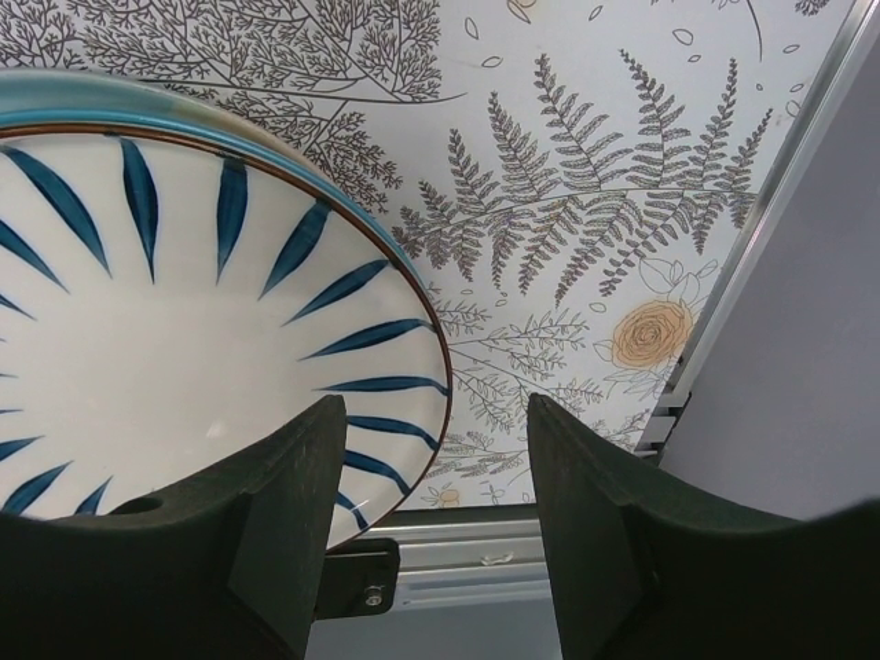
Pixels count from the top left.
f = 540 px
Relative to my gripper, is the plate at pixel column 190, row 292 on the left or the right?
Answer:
Easy: left.
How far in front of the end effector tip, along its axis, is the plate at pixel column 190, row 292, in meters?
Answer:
0.042 meters more.
